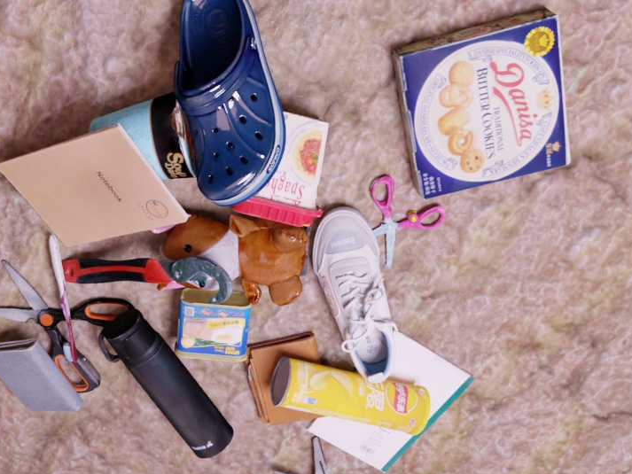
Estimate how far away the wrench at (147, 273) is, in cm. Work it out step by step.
Edge pixels: (62, 261), (232, 286)
Actual size parallel to the image plane ≈ 21.7 cm
Apparent size = √((232 - 62)² + (286 - 261)²) = 172 px
Focal length ≈ 810 px
Distance from the camera = focal length × actual size / apparent size = 810 × 21.7 / 172 = 102.2 cm
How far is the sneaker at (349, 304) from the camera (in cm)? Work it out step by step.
Edge pixels: (336, 207), (373, 382)
Actual size parallel to the image plane ≈ 23.4 cm
Apparent size = √((373 - 336)² + (382 - 207)²) = 179 px
Distance from the camera = focal length × actual size / apparent size = 810 × 23.4 / 179 = 105.9 cm
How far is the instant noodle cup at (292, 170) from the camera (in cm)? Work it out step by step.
Edge pixels: (300, 115), (274, 221)
Actual size parallel to the image plane ≈ 13.1 cm
Apparent size = √((300 - 274)² + (221 - 115)²) = 109 px
Distance from the camera = focal length × actual size / apparent size = 810 × 13.1 / 109 = 97.3 cm
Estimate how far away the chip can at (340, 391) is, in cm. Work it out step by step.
Edge pixels: (271, 379), (429, 414)
Actual size parallel to the image plane ≈ 22.4 cm
Apparent size = √((429 - 271)² + (414 - 379)²) = 162 px
Distance from the camera = focal length × actual size / apparent size = 810 × 22.4 / 162 = 112.0 cm
